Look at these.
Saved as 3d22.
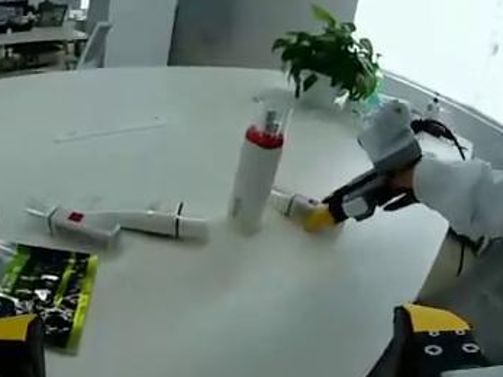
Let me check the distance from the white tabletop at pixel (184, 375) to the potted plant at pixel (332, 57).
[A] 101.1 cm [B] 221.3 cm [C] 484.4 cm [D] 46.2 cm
A
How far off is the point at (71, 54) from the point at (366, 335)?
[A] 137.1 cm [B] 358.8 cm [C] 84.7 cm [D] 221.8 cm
B
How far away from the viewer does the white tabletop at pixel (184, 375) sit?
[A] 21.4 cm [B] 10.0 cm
A
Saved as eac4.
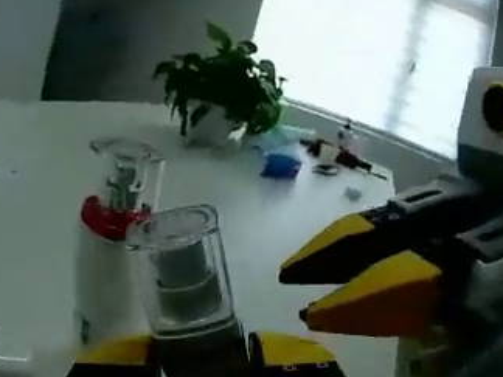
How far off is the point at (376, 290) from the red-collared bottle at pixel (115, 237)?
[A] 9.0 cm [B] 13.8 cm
B
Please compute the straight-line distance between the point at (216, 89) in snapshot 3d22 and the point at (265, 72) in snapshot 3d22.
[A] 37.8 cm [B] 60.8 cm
B
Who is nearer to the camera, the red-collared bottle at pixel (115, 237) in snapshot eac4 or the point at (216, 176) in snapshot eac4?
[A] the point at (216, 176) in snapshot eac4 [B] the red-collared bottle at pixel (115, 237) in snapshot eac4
B
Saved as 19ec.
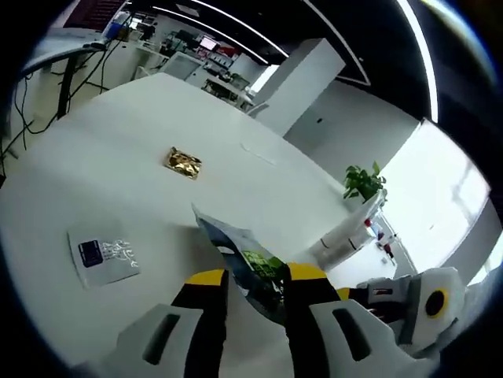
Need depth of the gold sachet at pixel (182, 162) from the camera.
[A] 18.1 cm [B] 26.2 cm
B
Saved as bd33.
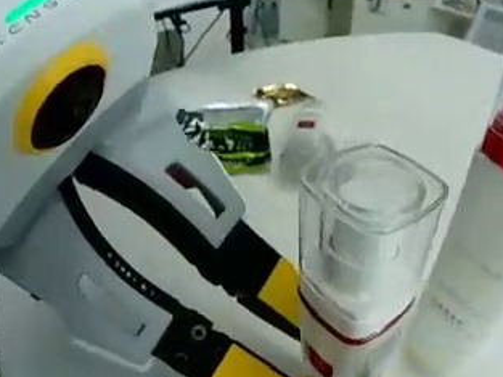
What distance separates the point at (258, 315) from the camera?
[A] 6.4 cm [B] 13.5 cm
B
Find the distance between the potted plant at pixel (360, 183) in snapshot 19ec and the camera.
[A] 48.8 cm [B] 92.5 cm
B
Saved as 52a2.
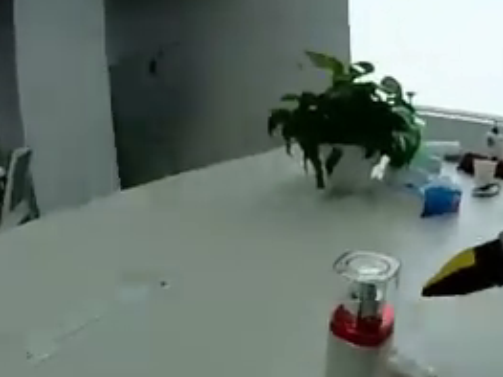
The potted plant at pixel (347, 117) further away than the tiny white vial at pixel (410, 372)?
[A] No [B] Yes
B
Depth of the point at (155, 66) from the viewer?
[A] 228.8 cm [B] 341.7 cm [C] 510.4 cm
B
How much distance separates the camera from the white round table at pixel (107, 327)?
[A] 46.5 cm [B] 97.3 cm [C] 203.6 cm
A
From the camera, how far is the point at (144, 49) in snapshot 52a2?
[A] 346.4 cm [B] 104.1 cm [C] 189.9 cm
A
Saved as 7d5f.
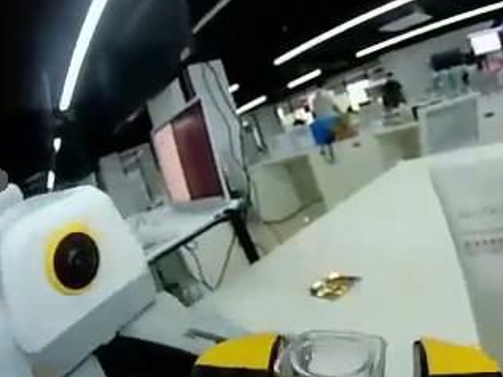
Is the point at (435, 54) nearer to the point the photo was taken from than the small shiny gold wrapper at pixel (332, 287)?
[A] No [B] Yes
A
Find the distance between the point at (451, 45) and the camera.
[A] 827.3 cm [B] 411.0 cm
B
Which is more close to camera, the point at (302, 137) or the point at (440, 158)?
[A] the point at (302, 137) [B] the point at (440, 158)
B
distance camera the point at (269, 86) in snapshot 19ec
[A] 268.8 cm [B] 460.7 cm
A
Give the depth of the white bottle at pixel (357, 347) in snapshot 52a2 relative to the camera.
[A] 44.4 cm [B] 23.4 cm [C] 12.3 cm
B
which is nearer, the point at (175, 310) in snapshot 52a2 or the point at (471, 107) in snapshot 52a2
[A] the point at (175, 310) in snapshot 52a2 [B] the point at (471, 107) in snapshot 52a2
A
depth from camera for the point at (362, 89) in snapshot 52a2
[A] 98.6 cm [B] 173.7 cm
A
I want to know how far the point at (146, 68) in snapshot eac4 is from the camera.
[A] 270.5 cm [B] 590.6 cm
A
